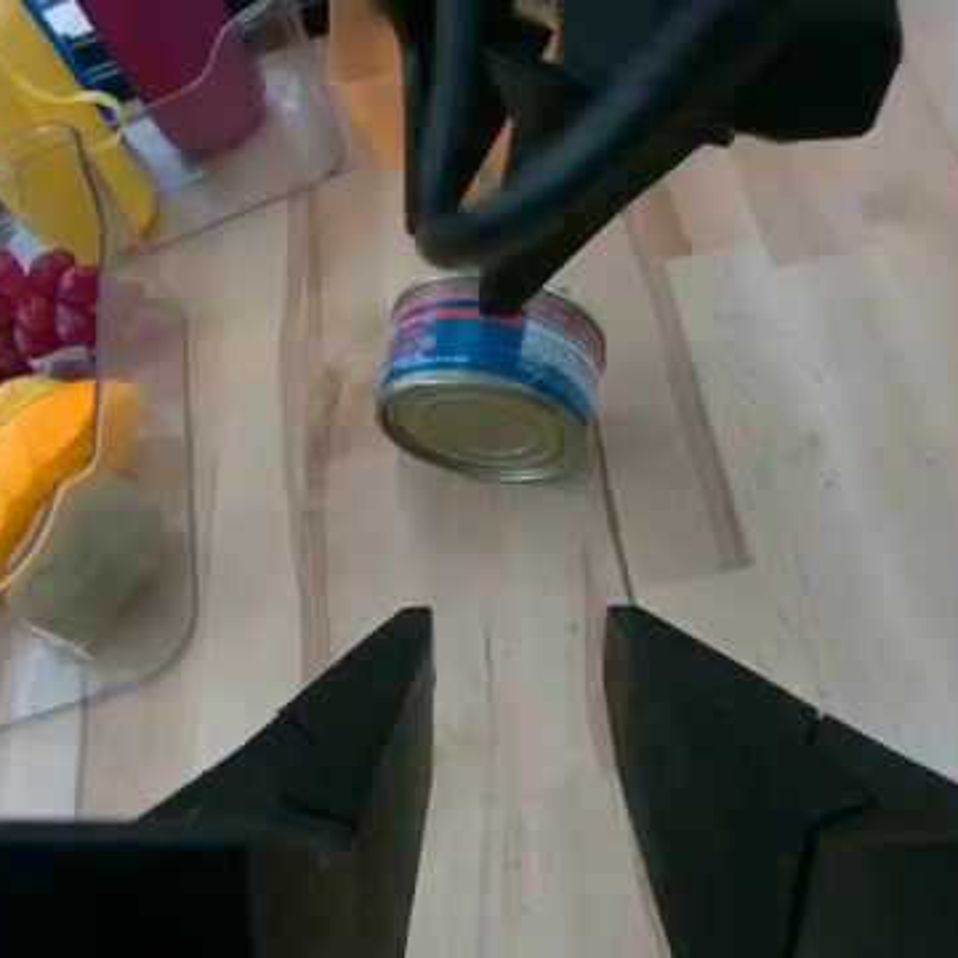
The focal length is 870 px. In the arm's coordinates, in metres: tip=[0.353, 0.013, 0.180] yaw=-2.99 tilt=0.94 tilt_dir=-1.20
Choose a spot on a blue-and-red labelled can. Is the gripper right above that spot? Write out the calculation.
Blue-and-red labelled can: at (485, 387)
Where the gripper would land: (658, 866)
Offset right in the picture ≈ -0.032 m
Offset up in the picture ≈ 0.139 m
Picture right, in the arm's axes = (cos(yaw), sin(yaw)) = (cos(-2.99), sin(-2.99)) = (-0.989, -0.151)
Picture up, in the arm's axes = (-sin(yaw), cos(yaw)) = (0.151, -0.989)
Move = offset right · picture right + offset up · picture up = -0.032 · (-0.989, -0.151) + 0.139 · (0.151, -0.989) = (0.053, -0.133) m
Target = tip + move = (0.353, 0.013) + (0.053, -0.133) = (0.406, -0.120) m
Length of the move = √(0.053² + (-0.133)²) = 0.143 m
Lined up (within 0.02 m)? 0.143 ≥ 0.02, so no
